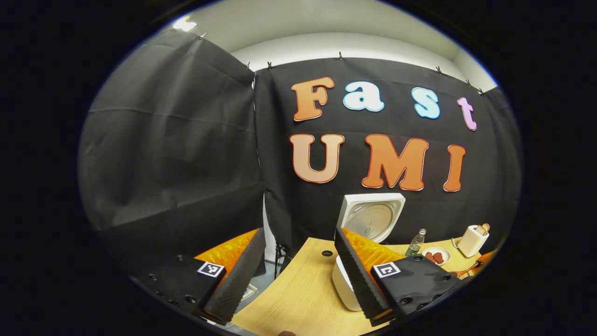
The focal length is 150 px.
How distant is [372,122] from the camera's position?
0.691 meters

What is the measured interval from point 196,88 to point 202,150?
32.4 centimetres

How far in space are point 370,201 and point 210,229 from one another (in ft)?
2.101

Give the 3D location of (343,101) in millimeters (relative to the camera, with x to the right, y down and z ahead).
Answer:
(256, -434, 741)

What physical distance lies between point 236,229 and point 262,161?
51.1 centimetres

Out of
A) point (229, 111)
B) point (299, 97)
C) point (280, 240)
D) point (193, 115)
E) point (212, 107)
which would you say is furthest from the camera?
point (280, 240)

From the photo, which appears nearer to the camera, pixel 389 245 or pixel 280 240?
pixel 389 245

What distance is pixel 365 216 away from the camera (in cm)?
42.1

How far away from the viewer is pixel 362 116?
2.330 ft

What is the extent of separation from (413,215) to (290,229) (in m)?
0.831

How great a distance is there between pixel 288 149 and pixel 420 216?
0.924 m

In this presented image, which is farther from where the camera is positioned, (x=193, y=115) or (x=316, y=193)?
(x=316, y=193)

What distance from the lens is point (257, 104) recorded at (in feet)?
2.945

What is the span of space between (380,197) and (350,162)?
14.82 inches

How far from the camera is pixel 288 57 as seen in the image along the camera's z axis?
814mm

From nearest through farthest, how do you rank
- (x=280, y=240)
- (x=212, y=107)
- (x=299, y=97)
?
1. (x=212, y=107)
2. (x=299, y=97)
3. (x=280, y=240)

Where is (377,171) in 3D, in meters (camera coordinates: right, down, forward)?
(0.408, 0.016, 0.687)

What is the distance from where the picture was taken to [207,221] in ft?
1.691

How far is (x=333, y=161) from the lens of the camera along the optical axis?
2.583ft

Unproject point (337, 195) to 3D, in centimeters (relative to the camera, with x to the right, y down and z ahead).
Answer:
(21.7, 16.5, 78.7)

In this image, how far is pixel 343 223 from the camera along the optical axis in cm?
41.8

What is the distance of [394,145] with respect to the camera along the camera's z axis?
25.52 inches

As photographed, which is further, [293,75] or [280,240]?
[280,240]
